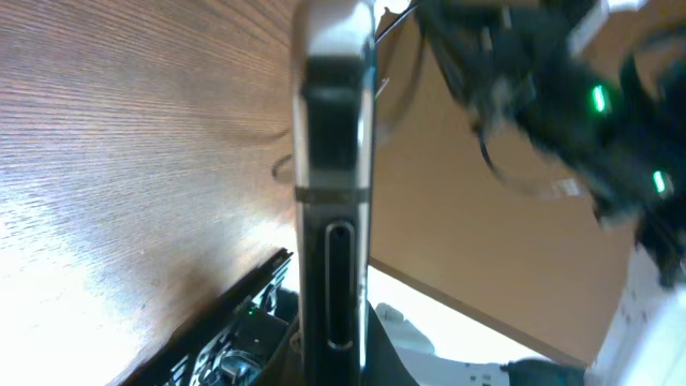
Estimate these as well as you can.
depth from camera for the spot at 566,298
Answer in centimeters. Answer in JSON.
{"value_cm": 85.4}
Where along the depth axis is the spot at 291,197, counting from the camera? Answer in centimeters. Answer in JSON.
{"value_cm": 54.8}
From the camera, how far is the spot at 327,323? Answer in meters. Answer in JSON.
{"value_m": 0.061}
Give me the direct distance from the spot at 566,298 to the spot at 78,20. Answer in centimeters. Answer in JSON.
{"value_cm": 102.6}
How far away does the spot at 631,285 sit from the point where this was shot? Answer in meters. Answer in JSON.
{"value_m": 0.284}
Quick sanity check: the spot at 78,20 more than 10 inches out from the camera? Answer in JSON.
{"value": false}
